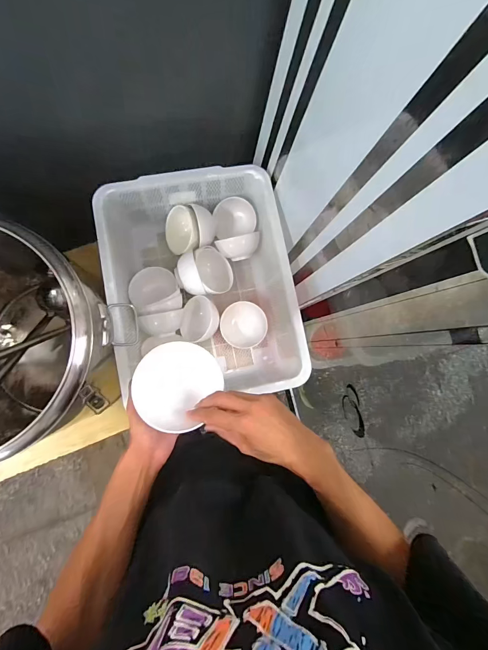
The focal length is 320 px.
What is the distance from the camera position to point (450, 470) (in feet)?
5.479

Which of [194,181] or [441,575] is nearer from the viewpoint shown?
[441,575]

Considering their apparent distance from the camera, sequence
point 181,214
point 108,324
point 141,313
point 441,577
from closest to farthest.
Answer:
point 441,577, point 108,324, point 141,313, point 181,214

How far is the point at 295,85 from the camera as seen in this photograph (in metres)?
0.553

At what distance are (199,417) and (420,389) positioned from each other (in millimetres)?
1571

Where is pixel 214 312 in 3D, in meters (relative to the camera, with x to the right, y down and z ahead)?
(-0.075, -0.033, 0.809)

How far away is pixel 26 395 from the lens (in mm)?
1048

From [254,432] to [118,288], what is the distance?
1.718ft

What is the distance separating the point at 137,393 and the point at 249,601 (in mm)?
262

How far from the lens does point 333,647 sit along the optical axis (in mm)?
221

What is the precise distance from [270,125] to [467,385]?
5.544 ft

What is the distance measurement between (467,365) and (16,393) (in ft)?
6.626

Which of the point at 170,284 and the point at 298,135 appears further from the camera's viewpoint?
the point at 170,284

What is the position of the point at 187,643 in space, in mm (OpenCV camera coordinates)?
(-39, 220, 221)

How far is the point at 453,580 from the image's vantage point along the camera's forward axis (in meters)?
0.345

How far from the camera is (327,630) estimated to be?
0.232 meters

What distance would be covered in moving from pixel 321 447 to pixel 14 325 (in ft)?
3.394

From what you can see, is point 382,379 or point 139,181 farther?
point 382,379

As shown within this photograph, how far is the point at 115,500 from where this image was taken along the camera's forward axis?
434mm

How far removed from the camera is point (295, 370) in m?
0.796

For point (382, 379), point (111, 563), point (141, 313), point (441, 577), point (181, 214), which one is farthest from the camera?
point (382, 379)

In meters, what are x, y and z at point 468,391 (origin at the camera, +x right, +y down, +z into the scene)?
(1.199, 0.356, 1.707)

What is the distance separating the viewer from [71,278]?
23.48 inches
